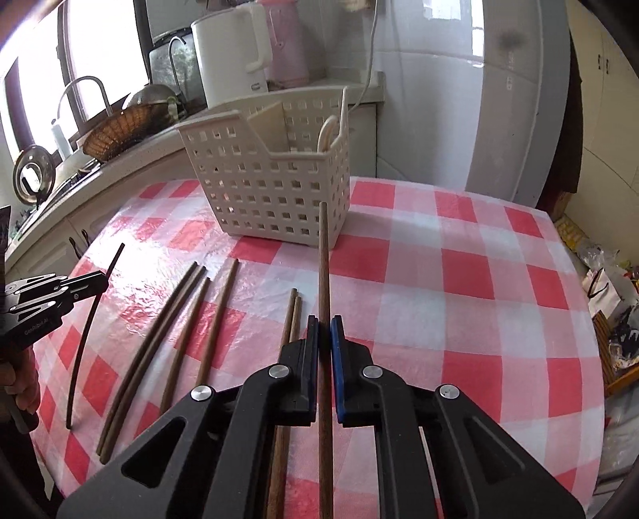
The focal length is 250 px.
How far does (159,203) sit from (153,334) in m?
0.292

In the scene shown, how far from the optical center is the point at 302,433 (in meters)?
0.140

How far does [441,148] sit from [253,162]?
0.366 metres

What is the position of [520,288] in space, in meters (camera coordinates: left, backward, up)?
(-0.205, -0.192, -0.025)

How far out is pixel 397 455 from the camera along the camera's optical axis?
44mm

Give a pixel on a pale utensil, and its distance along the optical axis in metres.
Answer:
[330,132], 0.154 metres

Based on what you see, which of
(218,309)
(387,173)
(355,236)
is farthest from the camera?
(387,173)

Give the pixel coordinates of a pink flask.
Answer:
(286,44)

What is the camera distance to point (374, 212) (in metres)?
0.287

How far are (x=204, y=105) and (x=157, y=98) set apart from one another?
16.5 cm

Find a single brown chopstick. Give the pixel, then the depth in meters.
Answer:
(324,256), 0.165 meters

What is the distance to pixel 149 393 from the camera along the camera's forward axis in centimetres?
15.7

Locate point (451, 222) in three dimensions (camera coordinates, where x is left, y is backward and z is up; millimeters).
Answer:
(-156, -264, 49)

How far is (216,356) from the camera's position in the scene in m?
0.183

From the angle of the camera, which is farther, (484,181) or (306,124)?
(484,181)

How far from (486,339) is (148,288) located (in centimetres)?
35.4

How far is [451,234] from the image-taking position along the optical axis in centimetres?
25.1

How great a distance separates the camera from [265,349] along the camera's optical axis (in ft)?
0.608

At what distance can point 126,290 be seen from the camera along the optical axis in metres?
0.243

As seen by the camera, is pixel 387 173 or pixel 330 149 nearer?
pixel 330 149
